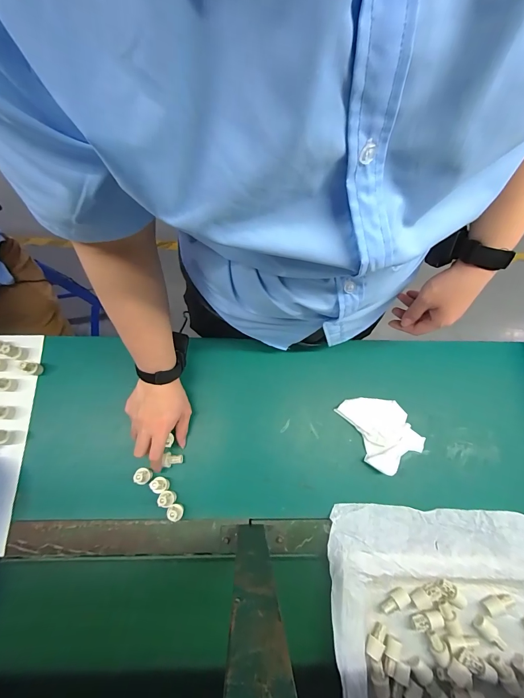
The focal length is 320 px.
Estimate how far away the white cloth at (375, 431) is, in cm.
54.5
